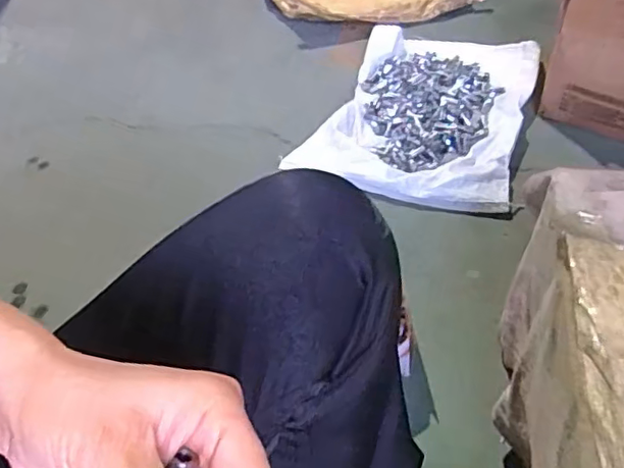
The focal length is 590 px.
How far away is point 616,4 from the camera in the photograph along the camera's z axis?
93.7 centimetres

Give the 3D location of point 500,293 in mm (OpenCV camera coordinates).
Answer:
(267, 84, 833)

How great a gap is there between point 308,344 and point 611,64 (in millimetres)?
902

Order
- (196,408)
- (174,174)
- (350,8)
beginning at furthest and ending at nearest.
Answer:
(350,8), (174,174), (196,408)

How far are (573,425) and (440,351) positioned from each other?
1.271 ft

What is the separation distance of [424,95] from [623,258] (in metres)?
0.74

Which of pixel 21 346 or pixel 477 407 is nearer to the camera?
pixel 21 346

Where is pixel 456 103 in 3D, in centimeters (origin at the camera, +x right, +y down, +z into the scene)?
(27.5, -24.8, 111.0)

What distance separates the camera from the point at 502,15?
1430mm

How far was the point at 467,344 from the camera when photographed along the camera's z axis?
788 millimetres

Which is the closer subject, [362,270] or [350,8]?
[362,270]

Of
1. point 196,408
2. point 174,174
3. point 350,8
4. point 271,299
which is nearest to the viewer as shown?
point 196,408

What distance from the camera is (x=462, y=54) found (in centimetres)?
129.1

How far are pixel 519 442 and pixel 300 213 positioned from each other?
0.41 metres

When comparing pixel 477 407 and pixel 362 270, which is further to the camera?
pixel 477 407

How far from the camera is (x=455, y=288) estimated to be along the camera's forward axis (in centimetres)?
85.6

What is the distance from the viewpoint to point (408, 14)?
145.3cm

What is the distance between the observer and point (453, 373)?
762 mm

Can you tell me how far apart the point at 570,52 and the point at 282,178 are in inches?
33.55

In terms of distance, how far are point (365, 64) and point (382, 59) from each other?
41 mm

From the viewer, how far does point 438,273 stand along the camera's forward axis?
87.6 cm

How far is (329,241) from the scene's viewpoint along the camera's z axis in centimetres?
34.3

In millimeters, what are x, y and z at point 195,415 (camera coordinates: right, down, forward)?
(-41, 64, 214)
